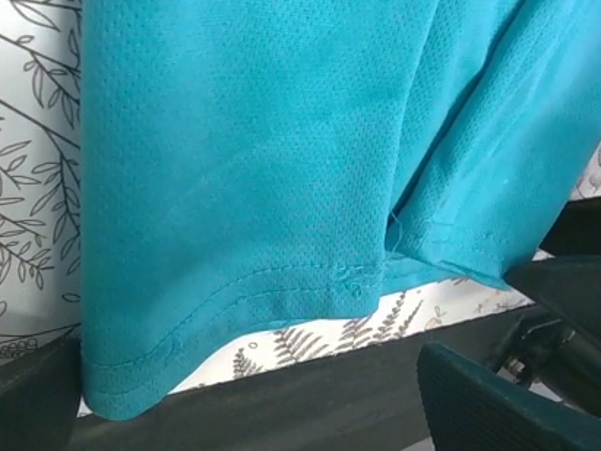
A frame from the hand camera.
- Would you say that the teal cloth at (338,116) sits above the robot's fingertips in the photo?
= yes
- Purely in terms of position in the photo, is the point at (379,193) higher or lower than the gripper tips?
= higher
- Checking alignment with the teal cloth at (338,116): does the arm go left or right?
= right
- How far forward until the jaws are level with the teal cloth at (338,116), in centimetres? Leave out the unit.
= 4.5
